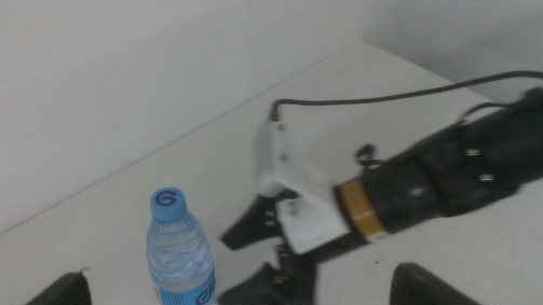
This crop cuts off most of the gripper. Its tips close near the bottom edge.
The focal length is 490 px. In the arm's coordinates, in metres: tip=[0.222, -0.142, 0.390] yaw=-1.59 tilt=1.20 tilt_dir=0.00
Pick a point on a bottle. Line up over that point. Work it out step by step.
Bottle: pixel (179, 258)
Spot straight below the gripper: below the picture
Error right in the picture: about -0.063 m
Error up in the picture: about 0.220 m
Picture right, in the arm's axes = (cos(yaw), sin(yaw)) = (cos(-1.59), sin(-1.59)) = (-0.019, -1.000)
Picture up, in the arm's axes = (-sin(yaw), cos(yaw)) = (1.000, -0.019)
Move = error right * picture right + error up * picture up = -0.063 * (-0.019, -1.000) + 0.220 * (1.000, -0.019) = (0.221, 0.059) m
Target = tip + move = (0.222, -0.142) + (0.221, 0.059) = (0.443, -0.083) m
Distance to move = sqrt(0.221^2 + 0.059^2) = 0.229 m
Lined up before moving (within 0.02 m)? 0.229 >= 0.02, so no
